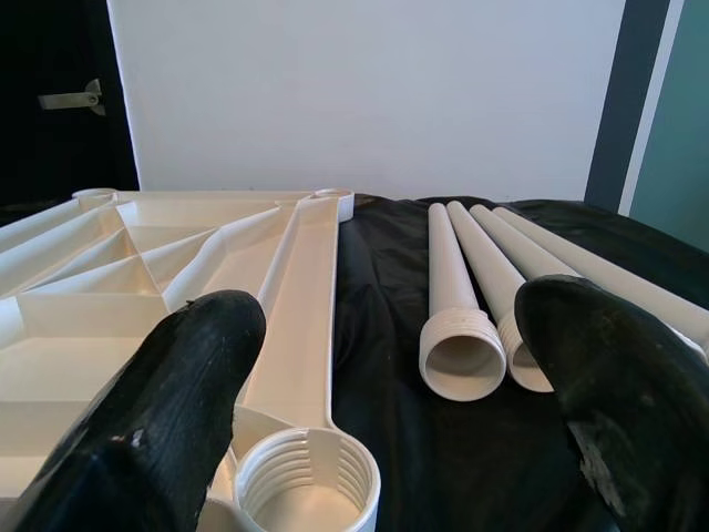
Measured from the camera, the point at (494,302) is 30.8 cm away.
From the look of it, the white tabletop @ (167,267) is 38.0 cm from the camera.
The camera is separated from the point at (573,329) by 8.0 cm.
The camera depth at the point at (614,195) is 79.4 cm.
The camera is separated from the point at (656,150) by 77.8 cm.
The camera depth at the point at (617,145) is 76.7 cm.
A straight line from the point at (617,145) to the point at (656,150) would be 7.5 cm long.
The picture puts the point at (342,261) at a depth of 42.3 cm.
